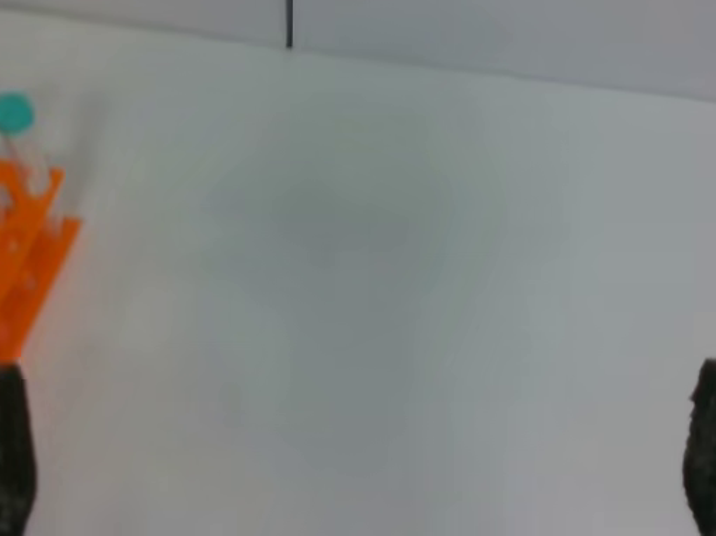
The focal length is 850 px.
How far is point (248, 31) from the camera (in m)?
0.62
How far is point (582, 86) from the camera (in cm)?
62.3
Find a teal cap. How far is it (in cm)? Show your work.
Location: (13, 115)
Edge pixels: (4, 94), (17, 133)
Apparent size = √((17 − 4)² + (133 − 94)²) = 41 px
Real size ≈ 2.1 cm
Distance = focal length × real size / apparent size = 850 × 2.1 / 41 = 43.5 cm
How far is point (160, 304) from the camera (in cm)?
48.4
